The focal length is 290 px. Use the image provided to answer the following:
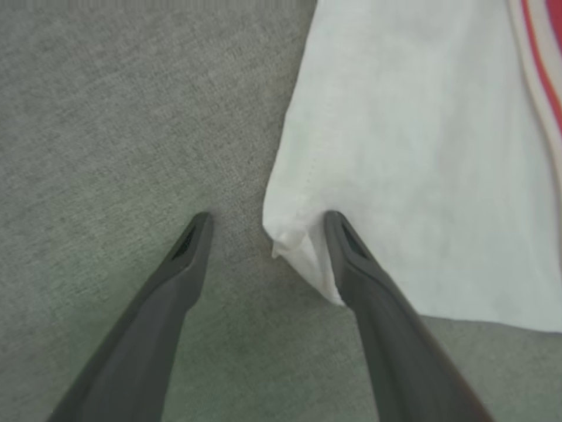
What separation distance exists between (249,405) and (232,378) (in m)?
0.013

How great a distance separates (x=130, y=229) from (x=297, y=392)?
84mm

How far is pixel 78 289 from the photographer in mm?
91

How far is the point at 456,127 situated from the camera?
9.8 centimetres

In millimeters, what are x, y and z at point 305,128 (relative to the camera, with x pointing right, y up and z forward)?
(8, 27, 92)

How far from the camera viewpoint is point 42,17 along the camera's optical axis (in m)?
0.082

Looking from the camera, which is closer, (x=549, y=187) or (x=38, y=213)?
(x=38, y=213)

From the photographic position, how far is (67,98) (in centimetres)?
8.5

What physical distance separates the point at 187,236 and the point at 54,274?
0.049m

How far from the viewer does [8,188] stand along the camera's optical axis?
0.278 ft

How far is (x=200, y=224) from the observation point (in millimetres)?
90

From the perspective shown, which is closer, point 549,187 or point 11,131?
point 11,131

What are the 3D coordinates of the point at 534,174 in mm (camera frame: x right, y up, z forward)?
(90, 13, 105)

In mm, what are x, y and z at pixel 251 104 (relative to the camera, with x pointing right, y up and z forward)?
(-10, 35, 91)

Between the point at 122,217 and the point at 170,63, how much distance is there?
0.052 meters

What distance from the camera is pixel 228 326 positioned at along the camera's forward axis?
99 mm

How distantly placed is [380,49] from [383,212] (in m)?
0.052

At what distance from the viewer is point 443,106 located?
9.7 cm

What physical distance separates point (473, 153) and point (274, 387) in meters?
0.108

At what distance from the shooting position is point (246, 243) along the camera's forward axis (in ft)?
0.315
